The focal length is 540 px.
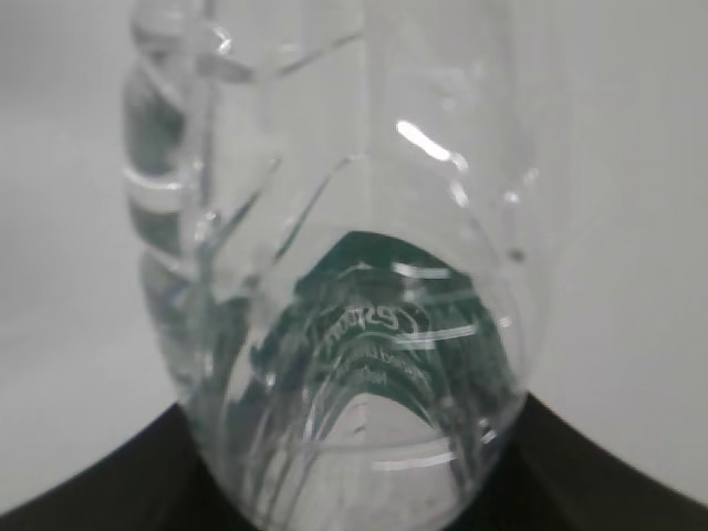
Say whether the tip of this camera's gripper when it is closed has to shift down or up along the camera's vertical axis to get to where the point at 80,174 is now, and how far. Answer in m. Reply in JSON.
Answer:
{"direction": "up", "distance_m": 0.057}

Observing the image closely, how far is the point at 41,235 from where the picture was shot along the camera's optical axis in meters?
0.23

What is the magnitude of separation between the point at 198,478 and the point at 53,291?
19.5cm

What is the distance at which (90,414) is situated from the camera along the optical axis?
10.65 inches

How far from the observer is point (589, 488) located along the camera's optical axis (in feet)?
0.22

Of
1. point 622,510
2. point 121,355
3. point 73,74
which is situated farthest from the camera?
point 121,355

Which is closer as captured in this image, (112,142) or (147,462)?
(147,462)

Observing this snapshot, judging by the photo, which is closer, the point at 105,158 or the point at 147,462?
the point at 147,462

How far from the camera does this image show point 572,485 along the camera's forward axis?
2.64 inches

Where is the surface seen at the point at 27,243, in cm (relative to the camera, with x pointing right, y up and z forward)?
(-13.2, 0.1, 21.9)

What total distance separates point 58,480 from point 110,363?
5.7 cm

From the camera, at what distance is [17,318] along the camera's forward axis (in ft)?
0.72

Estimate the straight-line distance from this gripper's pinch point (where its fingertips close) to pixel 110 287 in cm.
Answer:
18.9

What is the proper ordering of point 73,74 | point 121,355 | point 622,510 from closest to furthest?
point 622,510 < point 73,74 < point 121,355

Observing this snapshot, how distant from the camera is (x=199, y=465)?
0.247 feet

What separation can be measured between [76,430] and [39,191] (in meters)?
0.12

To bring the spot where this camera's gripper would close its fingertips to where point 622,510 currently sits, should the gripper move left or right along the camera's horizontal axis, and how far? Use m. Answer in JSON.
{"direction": "right", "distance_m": 0.031}

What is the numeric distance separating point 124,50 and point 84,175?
60 mm

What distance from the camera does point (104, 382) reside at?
27.6 centimetres

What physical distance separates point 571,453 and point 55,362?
236 millimetres

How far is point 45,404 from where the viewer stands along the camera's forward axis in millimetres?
243

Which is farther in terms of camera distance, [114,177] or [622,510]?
[114,177]

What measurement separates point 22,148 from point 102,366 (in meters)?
0.12

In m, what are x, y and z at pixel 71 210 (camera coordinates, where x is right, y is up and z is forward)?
(-0.124, 0.015, 0.237)

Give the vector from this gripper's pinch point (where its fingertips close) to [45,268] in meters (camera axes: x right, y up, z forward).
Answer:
(-0.129, 0.016, 0.109)

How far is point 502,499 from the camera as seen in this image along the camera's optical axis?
0.08 metres

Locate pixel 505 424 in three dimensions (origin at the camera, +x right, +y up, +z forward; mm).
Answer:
(23, -27, 84)
